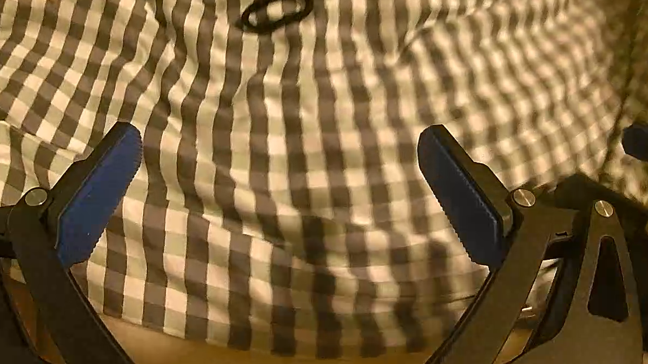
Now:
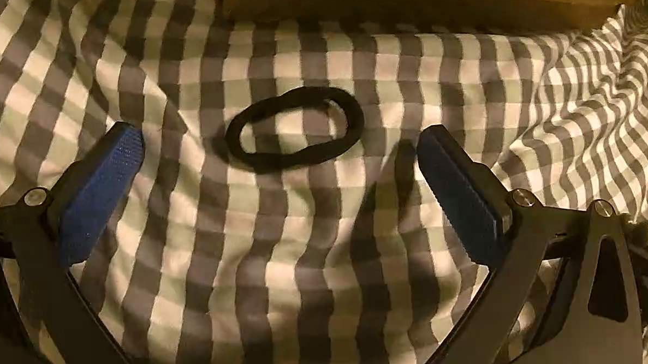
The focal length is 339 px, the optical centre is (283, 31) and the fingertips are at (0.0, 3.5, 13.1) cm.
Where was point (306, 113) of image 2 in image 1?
[283, 2]
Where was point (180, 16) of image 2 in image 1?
out of view
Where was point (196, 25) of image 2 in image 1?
out of view
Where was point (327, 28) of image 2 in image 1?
out of view
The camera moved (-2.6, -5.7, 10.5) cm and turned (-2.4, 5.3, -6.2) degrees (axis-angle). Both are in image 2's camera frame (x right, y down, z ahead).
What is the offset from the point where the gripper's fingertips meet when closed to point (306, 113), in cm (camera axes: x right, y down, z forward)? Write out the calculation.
In image 1: (283, 2)
Lens distortion: small
With the camera's turn undone = (283, 2) rotated by (2.4, -5.3, 6.2) degrees = (255, -14)
Parallax in y = -14 - 113 = -127 px
Pixels from centre = -14 - 31 = -45 px
Depth = (focal length * move down - pixels from centre * move ahead) / parallax = (339 * (-5.7) - (-45) * 10.5) / (-127) = (-1932.3 - (-472.5)) / (-127) = -1459.8 / (-127) = 11.5 cm
Right of the camera = (x - centre x) * depth / focal length = (306 - 283) * 11.5 / 339 = 0.8 cm
Down from the camera = (y - centre y) * depth / focal length = (113 - 31) * 11.5 / 339 = 2.8 cm
From the fingertips = (right, down, depth) - fingertips = (0.8, 2.8, 11.5) - (0.0, 3.5, 13.1) = (0.8, -0.7, -1.6) cm
Between the fingers? maybe
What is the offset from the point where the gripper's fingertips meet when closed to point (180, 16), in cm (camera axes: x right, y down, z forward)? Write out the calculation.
In image 1: out of view, so can't triangulate
Estimated depth: about 14.7 cm
Right of the camera = (x - centre x) * depth / focal length = (180 - 283) * 14.7 / 339 = -4.5 cm
Down from the camera = (y - centre y) * depth / focal length = (16 - 31) * 14.7 / 339 = -0.7 cm
From the fingertips = (right, down, depth) - fingertips = (-4.5, -0.7, 14.7) - (0.0, 3.5, 13.1) = (-4.5, -4.2, 1.6) cm
Between the fingers? no
